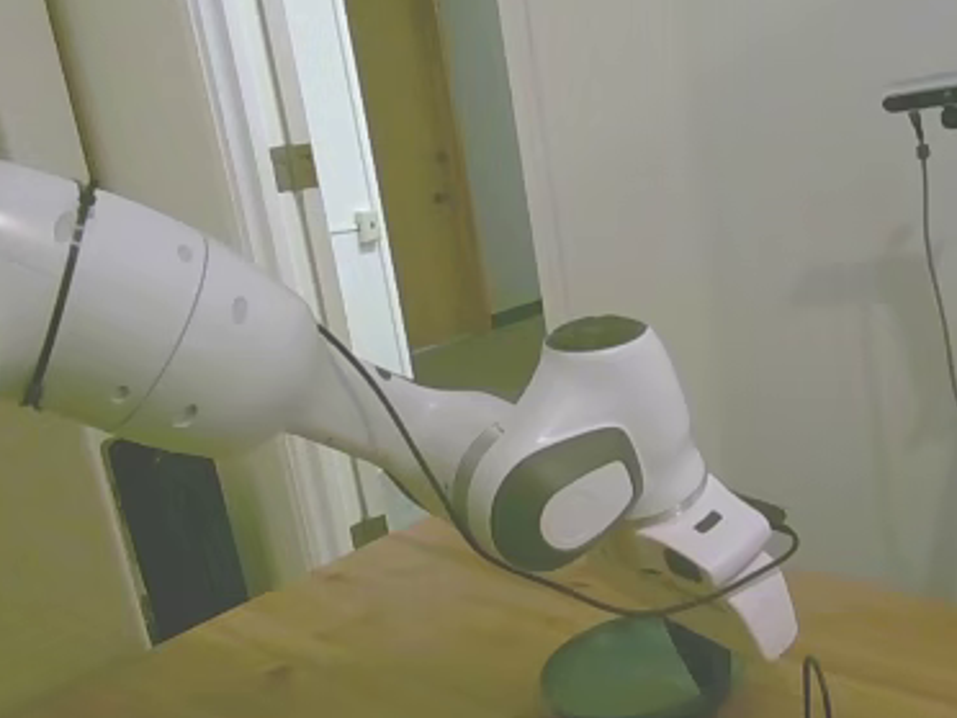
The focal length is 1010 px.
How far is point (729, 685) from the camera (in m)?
0.82
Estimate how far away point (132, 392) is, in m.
0.46
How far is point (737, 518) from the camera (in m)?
0.70
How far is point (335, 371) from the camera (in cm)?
63.2
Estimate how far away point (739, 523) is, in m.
0.69
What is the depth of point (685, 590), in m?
0.74
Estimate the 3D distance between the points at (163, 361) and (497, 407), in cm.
26.1
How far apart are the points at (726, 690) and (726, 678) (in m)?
0.01
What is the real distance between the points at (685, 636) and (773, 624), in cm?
11.8
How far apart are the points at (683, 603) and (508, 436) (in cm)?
20.9
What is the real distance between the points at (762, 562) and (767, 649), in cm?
6.0
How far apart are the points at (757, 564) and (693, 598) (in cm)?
6.5
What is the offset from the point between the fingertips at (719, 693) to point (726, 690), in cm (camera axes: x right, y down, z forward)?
0.5, -0.5, -0.9
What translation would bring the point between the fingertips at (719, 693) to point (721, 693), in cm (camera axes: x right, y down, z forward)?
0.1, -0.4, -1.4
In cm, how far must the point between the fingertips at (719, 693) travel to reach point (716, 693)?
2.1
